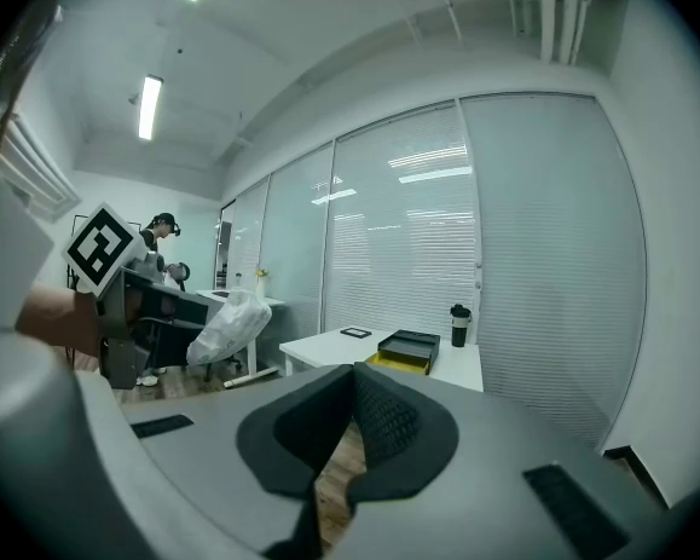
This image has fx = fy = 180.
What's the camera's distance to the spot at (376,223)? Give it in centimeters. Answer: 115.3
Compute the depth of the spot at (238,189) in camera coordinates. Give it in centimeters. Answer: 259.5
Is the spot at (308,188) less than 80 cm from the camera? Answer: Nope
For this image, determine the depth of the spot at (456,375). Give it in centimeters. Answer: 51.8
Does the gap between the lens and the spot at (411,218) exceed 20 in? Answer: Yep
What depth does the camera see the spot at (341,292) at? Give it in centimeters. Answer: 130.5
